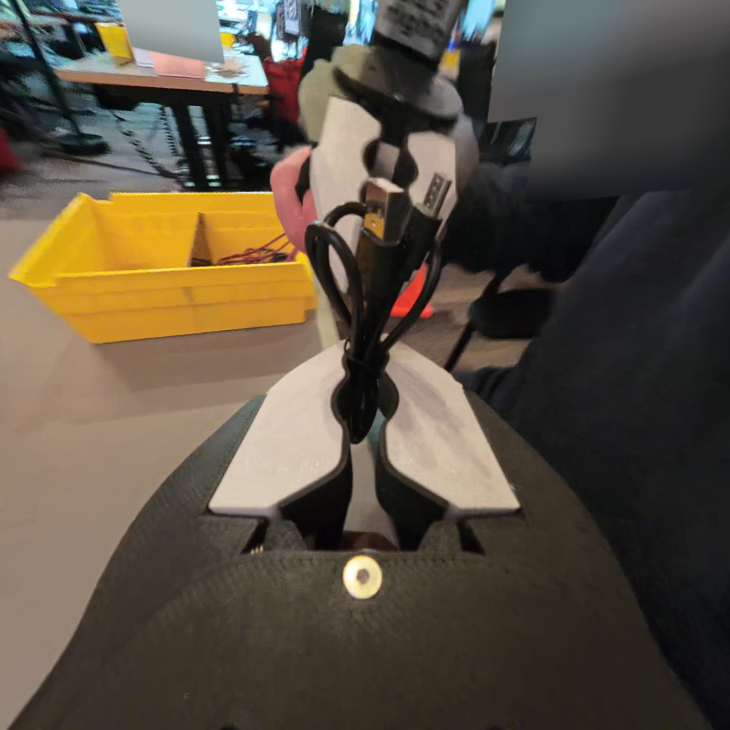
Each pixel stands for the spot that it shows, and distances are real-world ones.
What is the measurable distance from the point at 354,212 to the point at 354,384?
0.210ft

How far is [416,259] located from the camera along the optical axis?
0.084 meters

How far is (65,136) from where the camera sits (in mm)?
2740

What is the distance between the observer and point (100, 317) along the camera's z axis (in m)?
0.350

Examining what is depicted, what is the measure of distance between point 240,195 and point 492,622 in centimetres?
56.2

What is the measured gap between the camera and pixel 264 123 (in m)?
2.060

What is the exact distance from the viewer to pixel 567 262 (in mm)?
350

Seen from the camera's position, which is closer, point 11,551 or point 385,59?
point 385,59

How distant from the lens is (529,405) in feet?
0.887

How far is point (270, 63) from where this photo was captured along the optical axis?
184.0cm

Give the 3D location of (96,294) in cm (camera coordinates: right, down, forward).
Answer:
(-28.6, -7.5, 32.6)

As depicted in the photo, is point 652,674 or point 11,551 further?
point 11,551

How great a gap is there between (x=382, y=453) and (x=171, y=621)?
0.154 ft

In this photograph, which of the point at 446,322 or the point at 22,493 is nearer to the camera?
the point at 22,493

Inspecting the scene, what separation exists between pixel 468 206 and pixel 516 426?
21.7 cm

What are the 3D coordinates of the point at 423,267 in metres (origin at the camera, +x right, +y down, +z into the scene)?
(0.286, -0.476, 1.489)

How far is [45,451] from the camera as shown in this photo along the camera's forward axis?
0.953 ft
